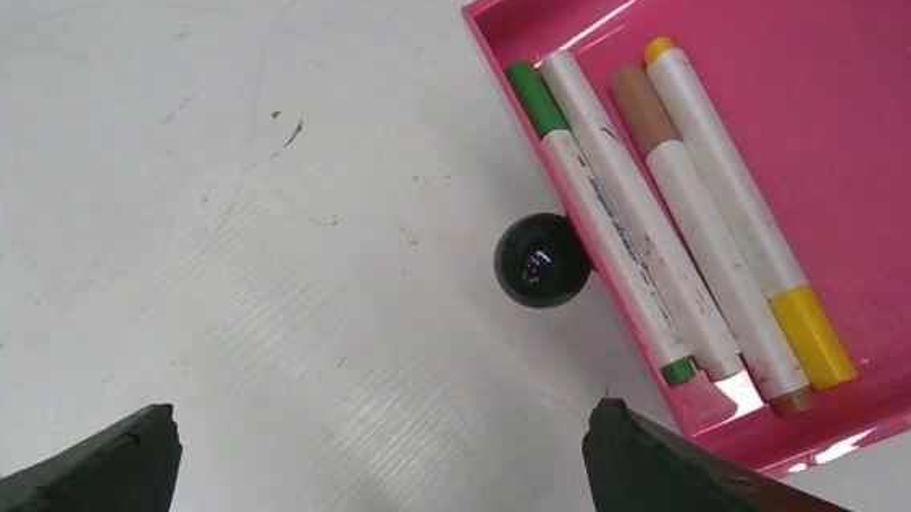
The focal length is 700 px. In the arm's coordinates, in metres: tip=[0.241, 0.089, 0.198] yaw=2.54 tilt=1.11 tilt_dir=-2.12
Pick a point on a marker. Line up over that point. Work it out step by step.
Marker: pixel (772, 265)
Going straight down, the gripper lands at: (430, 463)
Gap right in the image ≈ 0.111 m
Gap up in the image ≈ 0.052 m
Image right, in the arm's axes = (cos(yaw), sin(yaw)) = (cos(2.54), sin(2.54)) = (-0.824, 0.566)
Image up, in the arm's axes = (-sin(yaw), cos(yaw)) = (-0.566, -0.824)
Move = gap right · image right + gap up · image up = 0.111 · (-0.824, 0.566) + 0.052 · (-0.566, -0.824) = (-0.121, 0.020) m
New position = tip + move = (0.241, 0.089) + (-0.121, 0.020) = (0.120, 0.109) m
Length of the move = √((-0.121)² + 0.020²) = 0.123 m
Lined up to begin with (within 0.02 m)? 0.123 ≥ 0.02, so no
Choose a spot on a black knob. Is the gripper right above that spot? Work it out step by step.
Black knob: pixel (540, 254)
Going straight down, the gripper lands at: (430, 463)
Gap right in the image ≈ 0.042 m
Gap up in the image ≈ 0.057 m
Image right, in the arm's axes = (cos(yaw), sin(yaw)) = (cos(2.54), sin(2.54)) = (-0.824, 0.566)
Image up, in the arm's axes = (-sin(yaw), cos(yaw)) = (-0.566, -0.824)
Move = gap right · image right + gap up · image up = 0.042 · (-0.824, 0.566) + 0.057 · (-0.566, -0.824) = (-0.067, -0.023) m
New position = tip + move = (0.241, 0.089) + (-0.067, -0.023) = (0.174, 0.066) m
Length of the move = √((-0.067)² + (-0.023)²) = 0.071 m
Lined up (within 0.02 m)? 0.071 ≥ 0.02, so no
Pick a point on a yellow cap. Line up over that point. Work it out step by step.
Yellow cap: pixel (797, 310)
Going straight down, the gripper lands at: (430, 463)
Gap right in the image ≈ 0.117 m
Gap up in the image ≈ 0.038 m
Image right, in the arm's axes = (cos(yaw), sin(yaw)) = (cos(2.54), sin(2.54)) = (-0.824, 0.566)
Image up, in the arm's axes = (-sin(yaw), cos(yaw)) = (-0.566, -0.824)
Move = gap right · image right + gap up · image up = 0.117 · (-0.824, 0.566) + 0.038 · (-0.566, -0.824) = (-0.118, 0.035) m
New position = tip + move = (0.241, 0.089) + (-0.118, 0.035) = (0.123, 0.124) m
Length of the move = √((-0.118)² + 0.035²) = 0.123 m
Lined up to begin with (within 0.02 m)? 0.123 ≥ 0.02, so no
